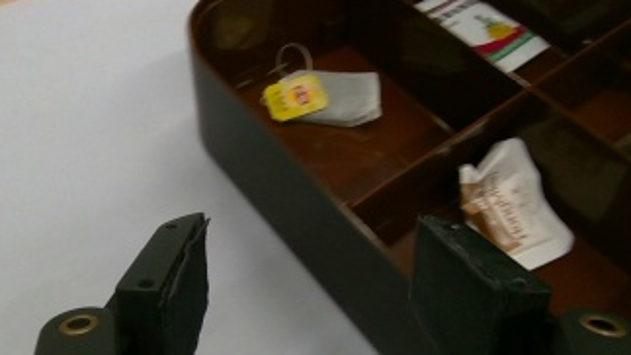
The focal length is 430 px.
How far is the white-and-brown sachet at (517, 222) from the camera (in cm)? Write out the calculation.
Actual span ~ 5.8 cm
Edge pixels: (483, 159), (540, 266)
Span in pixels = sqrt((540 - 483)**2 + (266 - 159)**2) = 121 px
Depth = focal length * actual span / span in pixels = 430 * 5.8 / 121 = 20.6 cm
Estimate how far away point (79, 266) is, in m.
0.191
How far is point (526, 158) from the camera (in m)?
0.214
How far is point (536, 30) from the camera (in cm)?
29.2
